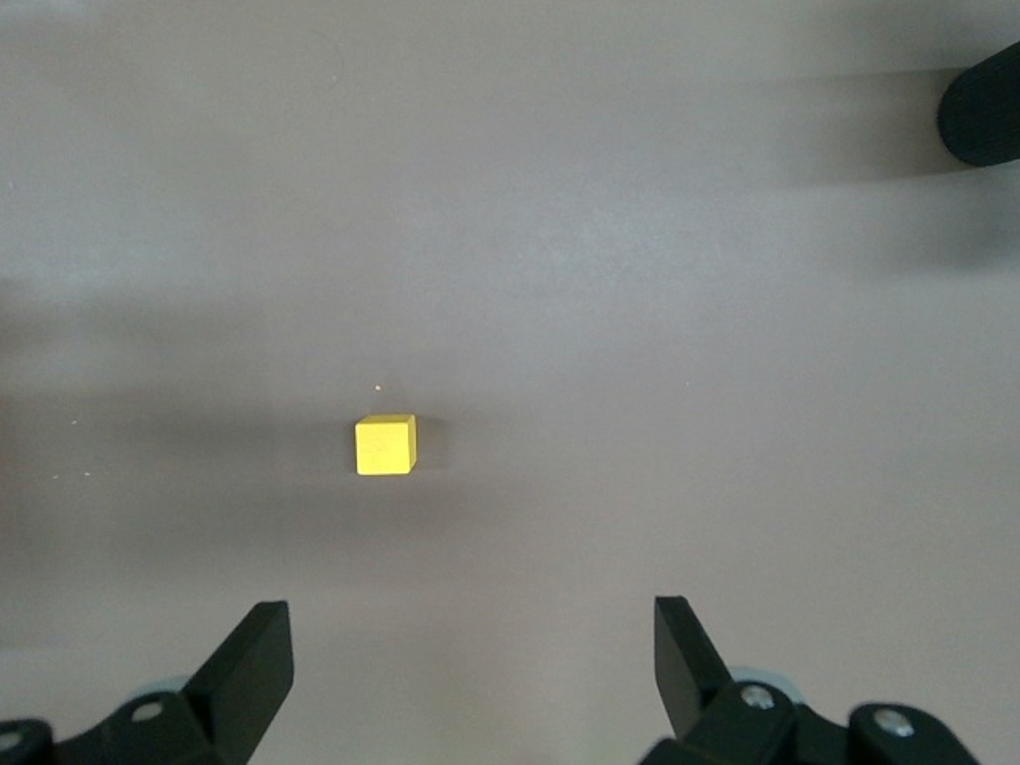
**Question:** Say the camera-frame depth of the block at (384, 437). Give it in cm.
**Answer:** The camera is 56.5 cm from the block at (384, 437).

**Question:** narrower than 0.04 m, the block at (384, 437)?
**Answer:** no

